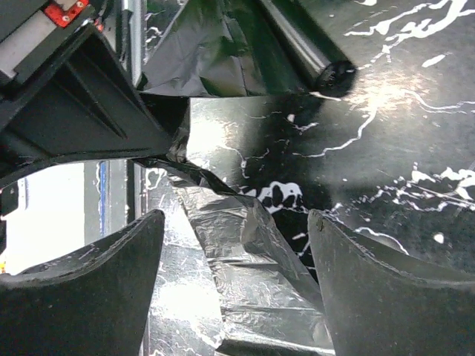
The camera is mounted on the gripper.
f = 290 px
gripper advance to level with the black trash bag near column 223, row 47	11 cm
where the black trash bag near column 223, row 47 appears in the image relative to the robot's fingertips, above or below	above
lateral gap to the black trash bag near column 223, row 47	left: 1 cm
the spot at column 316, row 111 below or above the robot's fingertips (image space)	above
